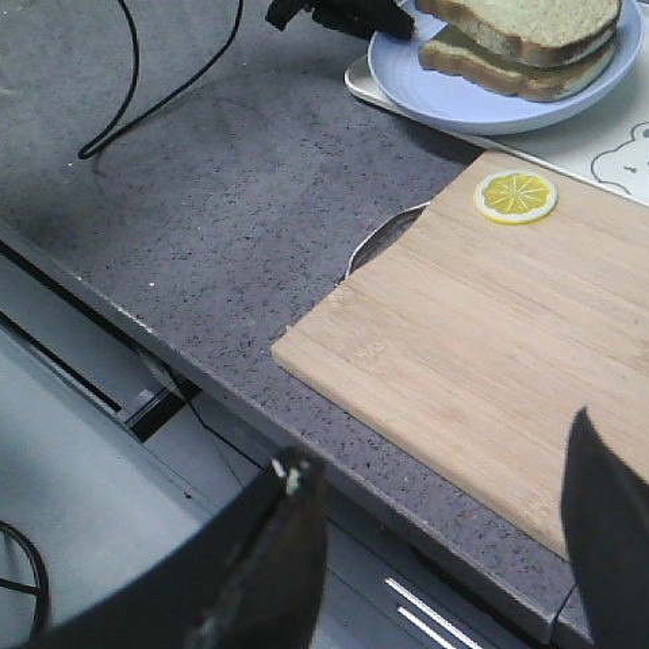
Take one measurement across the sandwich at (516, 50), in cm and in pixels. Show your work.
Real size ≈ 16.0 cm
Edge pixels: (419, 50), (614, 50)
Size in the image = 614 − 419 = 195 px
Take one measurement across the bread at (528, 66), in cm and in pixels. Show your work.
Real size ≈ 15.5 cm
Edge pixels: (419, 57), (601, 72)
Size in the image = √((601 − 419)² + (72 − 57)²) = 183 px
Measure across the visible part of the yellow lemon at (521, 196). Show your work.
Real size ≈ 5.8 cm
Edge pixels: (473, 196), (556, 196)
Size in the image = 556 − 473 = 83 px
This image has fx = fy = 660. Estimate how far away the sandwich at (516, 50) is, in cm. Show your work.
Depth = focal length × real size ÷ size in the image = 660 × 16.0 ÷ 195 = 54.2 cm
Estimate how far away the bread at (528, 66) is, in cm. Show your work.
Depth = focal length × real size ÷ size in the image = 660 × 15.5 ÷ 183 = 55.9 cm
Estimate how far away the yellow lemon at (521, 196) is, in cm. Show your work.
Depth = focal length × real size ÷ size in the image = 660 × 5.8 ÷ 83 = 46.1 cm
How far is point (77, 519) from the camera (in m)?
1.241
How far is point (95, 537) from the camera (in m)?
1.216
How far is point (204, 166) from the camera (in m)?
0.555
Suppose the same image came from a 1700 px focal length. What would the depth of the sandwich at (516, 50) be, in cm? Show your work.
Depth = focal length × real size ÷ size in the image = 1700 × 16.0 ÷ 195 = 139.5 cm
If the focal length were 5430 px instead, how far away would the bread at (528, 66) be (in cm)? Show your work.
Depth = focal length × real size ÷ size in the image = 5430 × 15.5 ÷ 183 = 459.9 cm
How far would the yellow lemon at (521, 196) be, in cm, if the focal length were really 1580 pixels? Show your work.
Depth = focal length × real size ÷ size in the image = 1580 × 5.8 ÷ 83 = 110.4 cm
